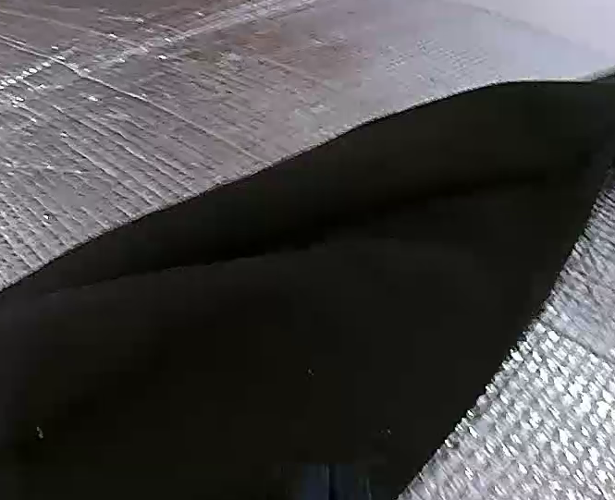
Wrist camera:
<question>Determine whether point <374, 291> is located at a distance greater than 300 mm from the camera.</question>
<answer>No</answer>
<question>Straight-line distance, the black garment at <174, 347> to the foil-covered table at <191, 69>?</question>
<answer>Straight line: 213 mm.</answer>
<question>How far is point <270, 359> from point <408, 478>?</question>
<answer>Approximately 43 mm.</answer>
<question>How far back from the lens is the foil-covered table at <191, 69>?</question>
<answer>Approximately 302 mm.</answer>
